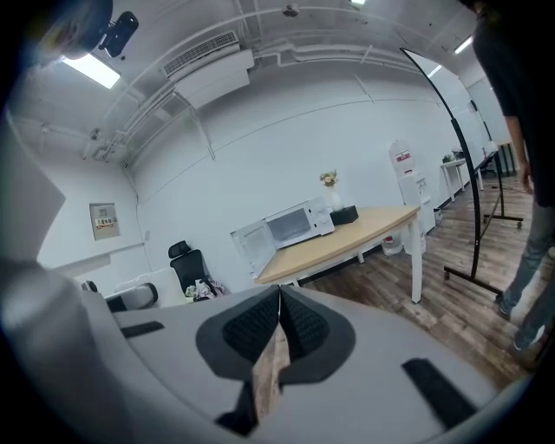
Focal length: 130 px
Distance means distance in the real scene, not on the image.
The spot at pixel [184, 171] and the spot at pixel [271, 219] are 68.9 inches apart.
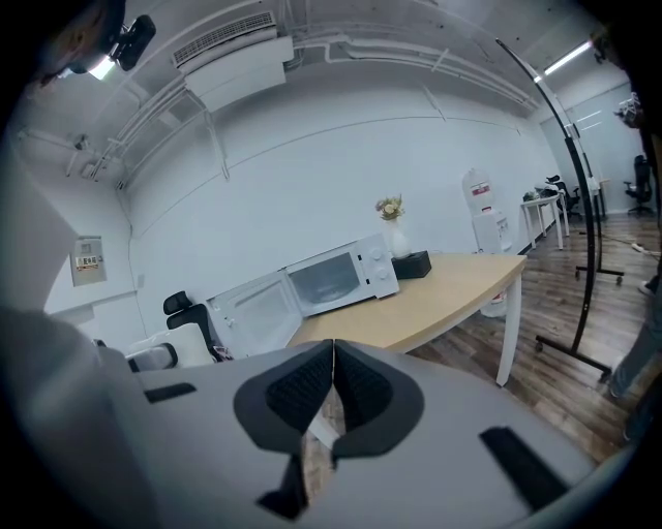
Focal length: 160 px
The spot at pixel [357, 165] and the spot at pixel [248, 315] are 59.1 inches apart.
